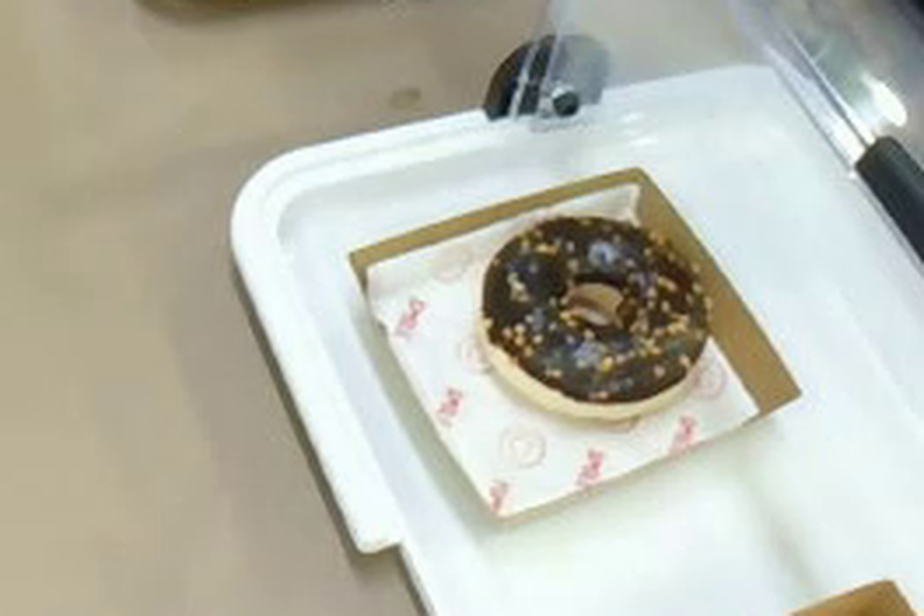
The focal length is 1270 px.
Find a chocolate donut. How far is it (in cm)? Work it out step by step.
Pixel: (596, 313)
Opposite edges: (484, 318), (708, 318)
Size in the image = 708 - 484 = 224 px
Physical size ≈ 9.1 cm
Depth = focal length × physical size / size in the image = 1270 × 9.1 / 224 = 51.6 cm
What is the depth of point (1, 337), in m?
0.48
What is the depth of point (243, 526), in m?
0.46
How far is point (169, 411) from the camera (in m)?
0.48
